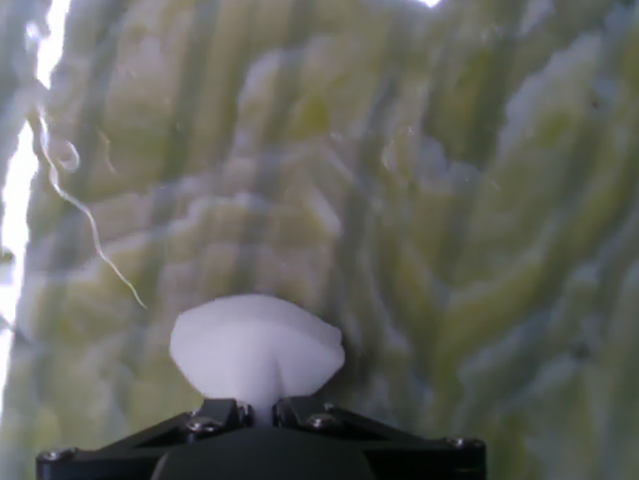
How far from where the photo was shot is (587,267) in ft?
0.83

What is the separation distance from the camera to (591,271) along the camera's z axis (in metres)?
0.25

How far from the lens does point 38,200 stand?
26.7cm

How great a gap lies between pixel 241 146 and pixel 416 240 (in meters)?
0.08

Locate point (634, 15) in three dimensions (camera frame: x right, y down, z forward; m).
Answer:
(0.119, -0.085, 0.246)

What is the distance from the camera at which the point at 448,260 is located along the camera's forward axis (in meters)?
0.26

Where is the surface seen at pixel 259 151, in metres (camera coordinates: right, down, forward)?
(-0.025, -0.037, 0.259)

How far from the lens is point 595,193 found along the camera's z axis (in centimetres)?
25.2

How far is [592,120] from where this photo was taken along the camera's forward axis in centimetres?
25.0

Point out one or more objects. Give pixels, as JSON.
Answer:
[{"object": "sponge", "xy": [258, 353]}]

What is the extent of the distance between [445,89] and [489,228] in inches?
2.28

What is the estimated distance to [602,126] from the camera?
250 mm

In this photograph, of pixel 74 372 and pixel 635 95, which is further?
pixel 74 372

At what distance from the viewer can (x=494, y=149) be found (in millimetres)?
253

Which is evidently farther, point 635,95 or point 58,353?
point 58,353

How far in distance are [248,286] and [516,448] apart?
0.415 ft

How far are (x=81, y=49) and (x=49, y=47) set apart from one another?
0.01 meters
